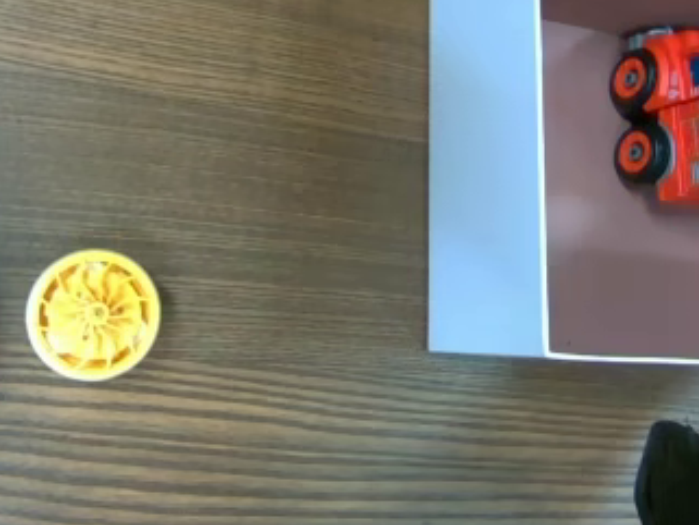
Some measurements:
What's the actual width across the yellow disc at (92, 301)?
2.0 inches
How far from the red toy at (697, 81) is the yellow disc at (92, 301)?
12.3 inches
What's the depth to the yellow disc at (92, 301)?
10.8 inches
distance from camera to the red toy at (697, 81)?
14.1 inches
